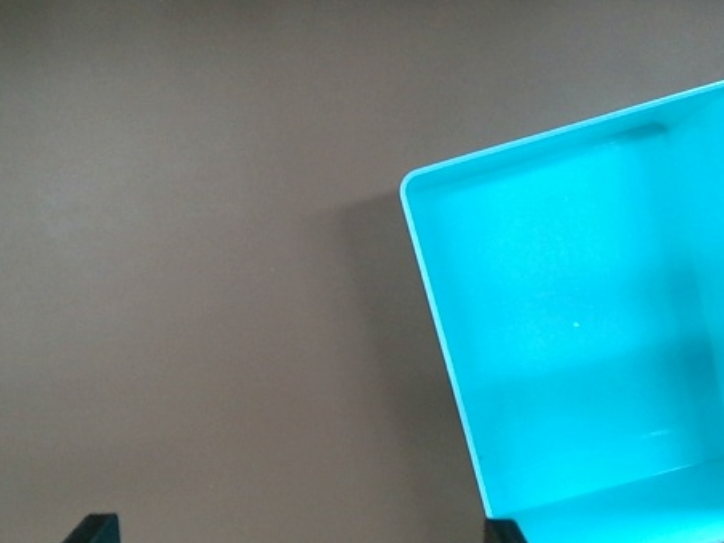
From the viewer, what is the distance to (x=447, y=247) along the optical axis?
0.528 m

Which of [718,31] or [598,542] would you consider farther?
[718,31]

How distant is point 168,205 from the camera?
527 mm

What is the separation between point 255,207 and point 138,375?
18.1cm

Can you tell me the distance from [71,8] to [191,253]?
22.4 centimetres

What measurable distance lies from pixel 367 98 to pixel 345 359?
220 mm

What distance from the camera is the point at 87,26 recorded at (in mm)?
517

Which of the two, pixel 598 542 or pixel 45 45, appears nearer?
pixel 598 542

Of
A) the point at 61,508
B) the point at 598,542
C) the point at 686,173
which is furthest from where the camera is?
the point at 61,508

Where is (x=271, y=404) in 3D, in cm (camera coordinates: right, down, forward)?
(-8.0, 11.7, 53.9)

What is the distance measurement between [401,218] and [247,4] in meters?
0.216

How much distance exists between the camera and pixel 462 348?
1.754 ft

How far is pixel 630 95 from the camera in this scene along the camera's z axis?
0.519 metres

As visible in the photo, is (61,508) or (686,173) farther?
(61,508)

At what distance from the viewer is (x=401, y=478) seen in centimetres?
54.3

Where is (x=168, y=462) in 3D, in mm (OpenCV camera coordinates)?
(-173, 171, 543)

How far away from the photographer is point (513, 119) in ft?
1.708

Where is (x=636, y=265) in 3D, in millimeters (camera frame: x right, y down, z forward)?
(232, -5, 528)

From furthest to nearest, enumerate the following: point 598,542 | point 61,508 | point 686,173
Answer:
point 61,508 > point 686,173 > point 598,542

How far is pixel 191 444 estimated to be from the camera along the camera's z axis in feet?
1.777

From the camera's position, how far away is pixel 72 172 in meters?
0.526

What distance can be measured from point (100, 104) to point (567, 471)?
0.512 metres

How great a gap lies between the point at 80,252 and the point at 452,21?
36.7 cm
